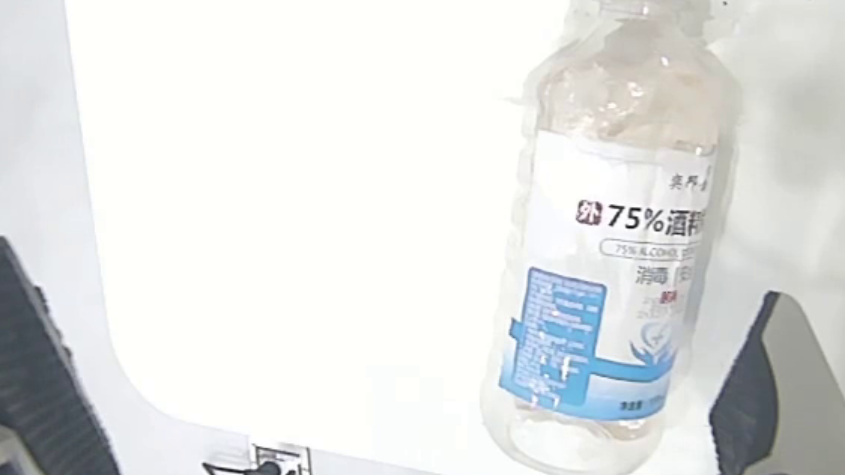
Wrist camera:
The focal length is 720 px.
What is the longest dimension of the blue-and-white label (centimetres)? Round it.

9 cm

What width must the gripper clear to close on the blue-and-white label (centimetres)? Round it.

5 cm

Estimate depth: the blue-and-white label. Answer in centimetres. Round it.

22 cm

